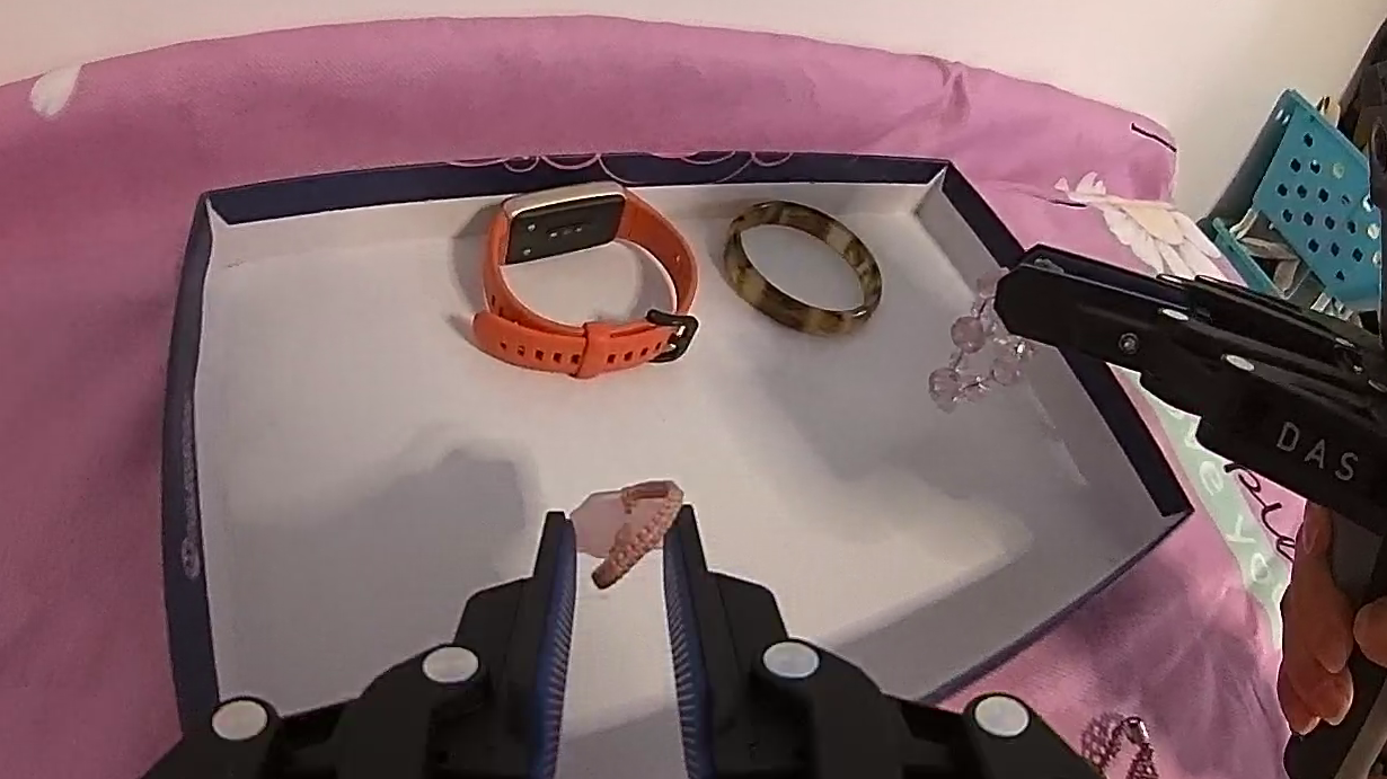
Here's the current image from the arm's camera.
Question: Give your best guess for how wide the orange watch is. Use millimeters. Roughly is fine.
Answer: 66

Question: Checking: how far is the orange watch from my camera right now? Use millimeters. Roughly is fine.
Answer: 218

